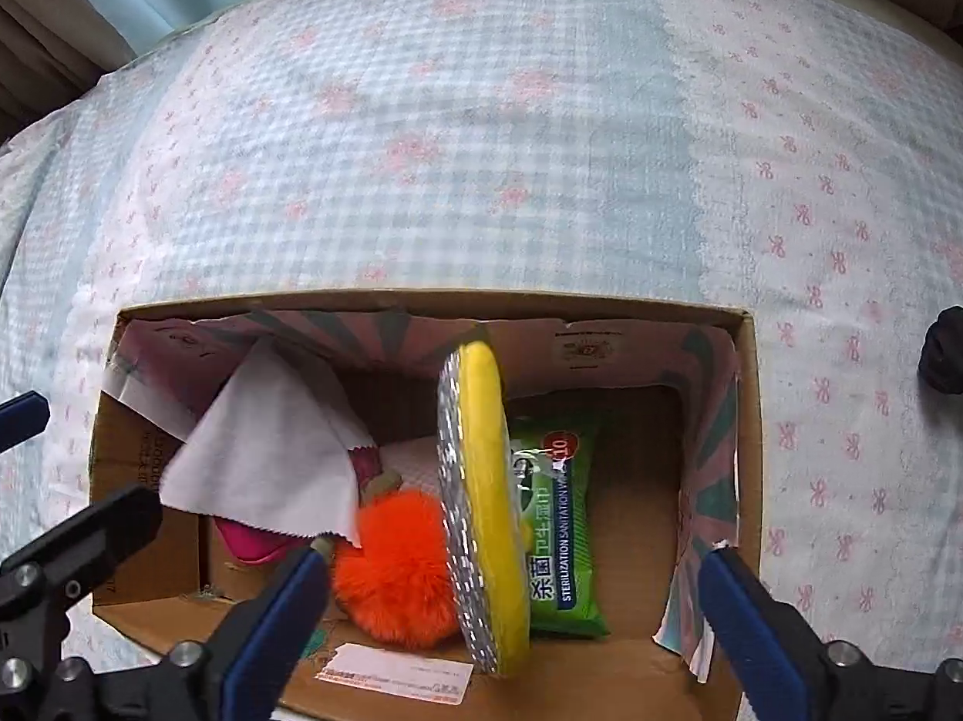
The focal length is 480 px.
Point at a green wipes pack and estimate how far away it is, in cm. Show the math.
Pixel: (553, 451)
Edges: (552, 419), (564, 633)
Span in the image = √((564 − 552)² + (633 − 419)²) = 214 px
Physical span ≈ 10.5 cm
Depth = focal length × physical span ÷ span in the image = 480 × 10.5 ÷ 214 = 23.6 cm
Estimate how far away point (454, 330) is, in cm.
18.7
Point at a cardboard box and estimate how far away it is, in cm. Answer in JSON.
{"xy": [613, 698], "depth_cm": 17.2}
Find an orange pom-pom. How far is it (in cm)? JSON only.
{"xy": [390, 583], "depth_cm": 19.2}
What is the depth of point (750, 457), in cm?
14.8
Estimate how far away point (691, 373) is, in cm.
21.0
